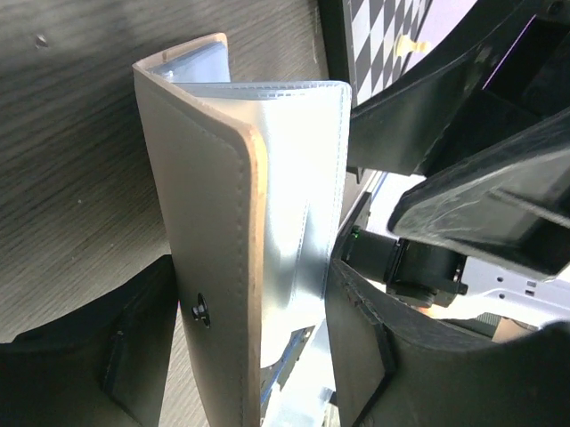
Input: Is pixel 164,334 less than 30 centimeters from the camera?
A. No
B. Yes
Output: B. Yes
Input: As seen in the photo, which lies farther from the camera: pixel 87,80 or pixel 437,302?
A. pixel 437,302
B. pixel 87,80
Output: A. pixel 437,302
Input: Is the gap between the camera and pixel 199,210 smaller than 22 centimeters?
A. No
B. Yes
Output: B. Yes
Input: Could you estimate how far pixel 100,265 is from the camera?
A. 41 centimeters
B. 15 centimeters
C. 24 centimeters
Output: B. 15 centimeters
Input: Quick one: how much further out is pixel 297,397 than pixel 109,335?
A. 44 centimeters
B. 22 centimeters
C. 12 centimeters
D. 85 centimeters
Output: A. 44 centimeters
